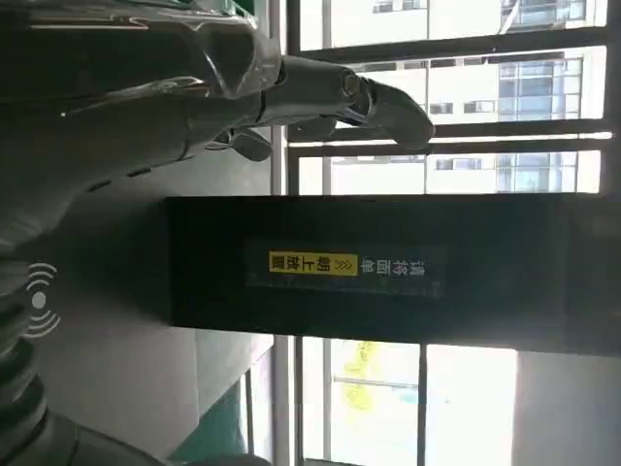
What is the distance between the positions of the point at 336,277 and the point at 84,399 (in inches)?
9.71

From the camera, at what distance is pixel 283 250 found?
429mm

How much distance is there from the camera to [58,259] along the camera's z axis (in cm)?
33.8

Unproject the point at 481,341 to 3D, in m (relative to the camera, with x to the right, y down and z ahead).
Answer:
(0.159, 0.100, 0.377)

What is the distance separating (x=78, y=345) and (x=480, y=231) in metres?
0.36

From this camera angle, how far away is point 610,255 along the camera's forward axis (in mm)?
340

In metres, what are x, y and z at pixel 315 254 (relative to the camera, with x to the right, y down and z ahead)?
(0.006, 0.022, 0.419)

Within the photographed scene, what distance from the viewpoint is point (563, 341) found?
1.165ft

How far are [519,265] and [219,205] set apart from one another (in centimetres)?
30.2

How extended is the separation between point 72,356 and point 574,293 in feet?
1.42

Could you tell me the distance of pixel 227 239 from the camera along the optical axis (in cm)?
44.7

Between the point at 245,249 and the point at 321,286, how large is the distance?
90 millimetres

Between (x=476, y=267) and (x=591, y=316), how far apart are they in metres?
0.10

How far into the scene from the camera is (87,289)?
367 mm

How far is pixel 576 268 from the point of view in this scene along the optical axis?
13.73 inches

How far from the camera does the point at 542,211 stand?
353 millimetres

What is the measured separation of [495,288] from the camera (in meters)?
0.37

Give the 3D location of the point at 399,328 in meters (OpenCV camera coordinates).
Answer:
(0.087, 0.093, 0.400)
